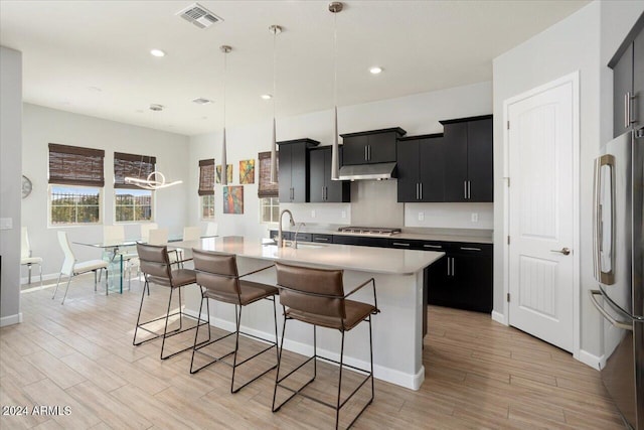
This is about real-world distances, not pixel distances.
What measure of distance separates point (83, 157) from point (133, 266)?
2277 mm

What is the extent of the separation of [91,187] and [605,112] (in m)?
7.79

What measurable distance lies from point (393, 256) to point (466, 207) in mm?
2406

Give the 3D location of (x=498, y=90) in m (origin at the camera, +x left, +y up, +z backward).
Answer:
(-2.04, 1.44, -3.87)

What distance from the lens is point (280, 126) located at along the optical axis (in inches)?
266

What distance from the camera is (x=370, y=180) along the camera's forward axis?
217 inches

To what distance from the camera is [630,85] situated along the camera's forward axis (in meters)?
2.33

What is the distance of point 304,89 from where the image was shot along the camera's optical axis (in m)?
4.97

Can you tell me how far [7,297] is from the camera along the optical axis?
12.2ft

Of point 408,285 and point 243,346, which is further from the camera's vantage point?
point 243,346

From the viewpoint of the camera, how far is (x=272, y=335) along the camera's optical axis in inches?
129

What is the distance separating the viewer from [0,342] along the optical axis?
3.25 metres

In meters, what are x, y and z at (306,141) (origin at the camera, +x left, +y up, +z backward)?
(0.27, 1.29, -5.88)

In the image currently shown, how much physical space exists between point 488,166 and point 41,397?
4805 millimetres

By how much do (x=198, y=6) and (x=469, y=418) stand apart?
375cm

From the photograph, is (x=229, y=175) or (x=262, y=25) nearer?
(x=262, y=25)

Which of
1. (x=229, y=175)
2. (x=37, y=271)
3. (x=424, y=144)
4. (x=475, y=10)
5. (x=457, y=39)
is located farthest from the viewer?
(x=229, y=175)

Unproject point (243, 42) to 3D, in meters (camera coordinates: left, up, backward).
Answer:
(0.83, 1.81, -3.53)

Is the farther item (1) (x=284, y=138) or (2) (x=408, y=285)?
(1) (x=284, y=138)

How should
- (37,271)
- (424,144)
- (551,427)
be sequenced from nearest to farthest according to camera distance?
1. (551,427)
2. (424,144)
3. (37,271)

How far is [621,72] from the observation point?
8.27 ft

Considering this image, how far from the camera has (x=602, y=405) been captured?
2271mm

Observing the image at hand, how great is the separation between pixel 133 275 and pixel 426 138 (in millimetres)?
5799
